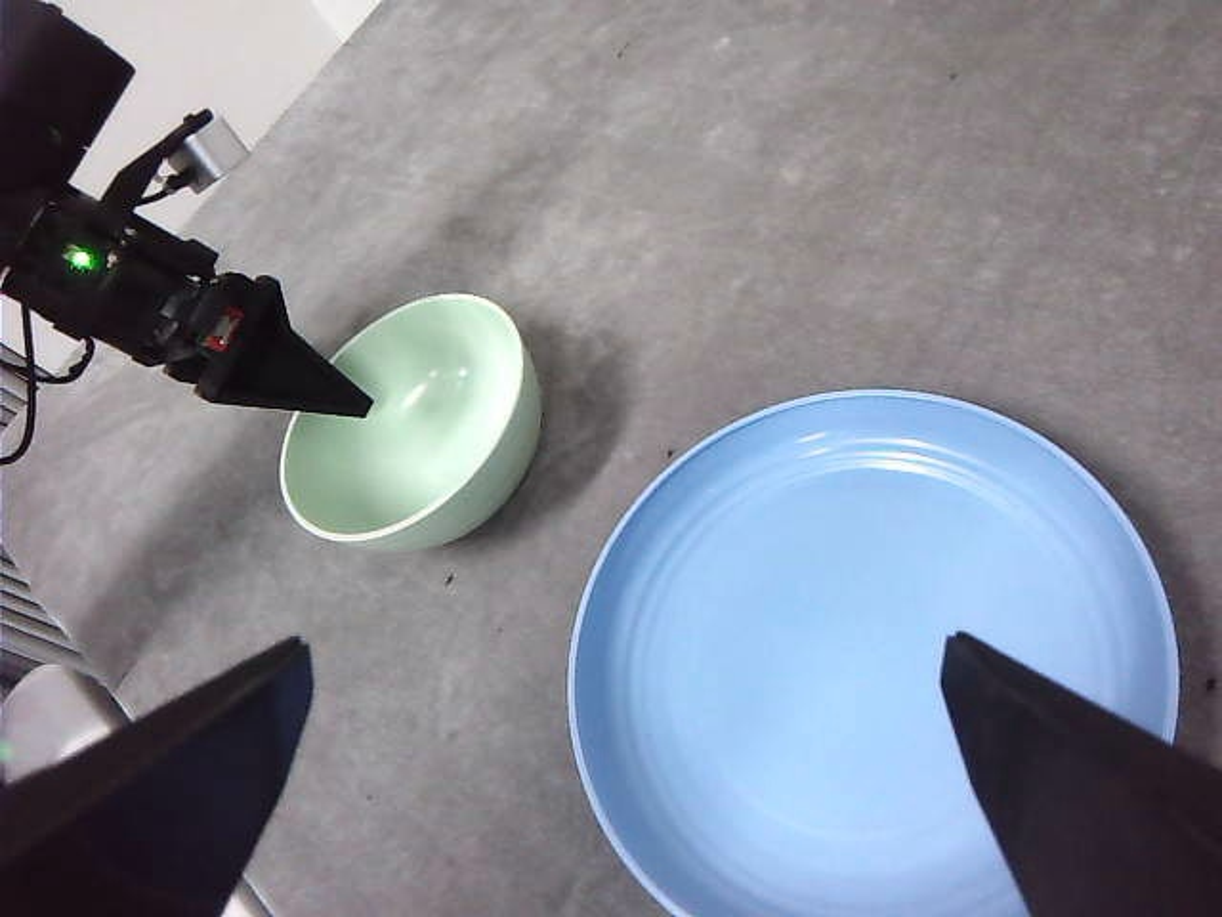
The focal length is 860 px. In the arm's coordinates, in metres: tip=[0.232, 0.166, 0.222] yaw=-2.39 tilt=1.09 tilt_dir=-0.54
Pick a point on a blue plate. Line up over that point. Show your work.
Blue plate: at (778, 593)
Spot straight below the gripper: (921, 905)
Offset right in the picture ≈ -0.030 m
Offset up in the picture ≈ 0.107 m
Picture right, in the arm's axes = (cos(yaw), sin(yaw)) = (cos(-2.39), sin(-2.39)) = (-0.731, -0.683)
Picture up, in the arm's axes = (-sin(yaw), cos(yaw)) = (0.683, -0.731)
Move = offset right × picture right + offset up × picture up = -0.030 × (-0.731, -0.683) + 0.107 × (0.683, -0.731) = (0.095, -0.058) m
New position = tip + move = (0.232, 0.166) + (0.095, -0.058) = (0.327, 0.108) m
Distance to move = √(0.095² + (-0.058)²) = 0.111 m
Already lined up (within 0.02 m)? 0.111 ≥ 0.02, so no
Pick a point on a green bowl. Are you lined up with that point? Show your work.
Green bowl: at (409, 476)
Spot straight below the gripper: (921, 905)
Offset right in the picture ≈ -0.220 m
Offset up in the picture ≈ 0.215 m
Picture right, in the arm's axes = (cos(yaw), sin(yaw)) = (cos(-2.39), sin(-2.39)) = (-0.731, -0.683)
Picture up, in the arm's axes = (-sin(yaw), cos(yaw)) = (0.683, -0.731)
Move = offset right × picture right + offset up × picture up = -0.220 × (-0.731, -0.683) + 0.215 × (0.683, -0.731) = (0.308, -0.007) m
New position = tip + move = (0.232, 0.166) + (0.308, -0.007) = (0.540, 0.159) m
Distance to move = √(0.308² + (-0.007)²) = 0.308 m
Lined up (within 0.02 m)? 0.308 ≥ 0.02, so no
